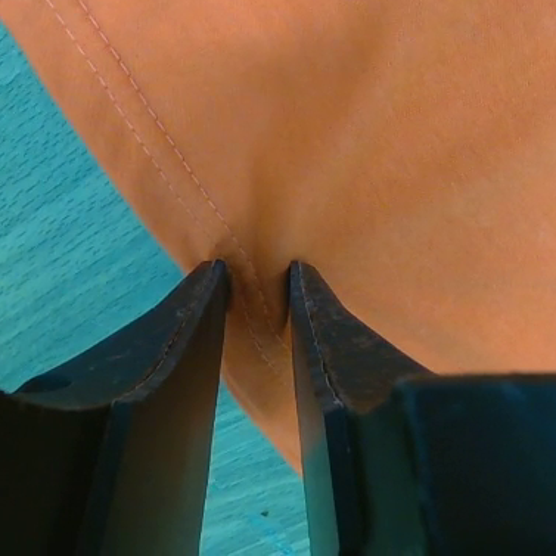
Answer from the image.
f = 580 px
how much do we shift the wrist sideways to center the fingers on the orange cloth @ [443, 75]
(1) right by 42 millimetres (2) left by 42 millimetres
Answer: (1)
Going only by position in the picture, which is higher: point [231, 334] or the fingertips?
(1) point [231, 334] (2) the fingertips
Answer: (2)
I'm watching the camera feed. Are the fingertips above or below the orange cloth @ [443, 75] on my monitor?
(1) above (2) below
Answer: (2)
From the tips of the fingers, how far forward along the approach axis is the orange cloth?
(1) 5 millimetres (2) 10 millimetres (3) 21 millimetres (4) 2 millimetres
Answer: (3)
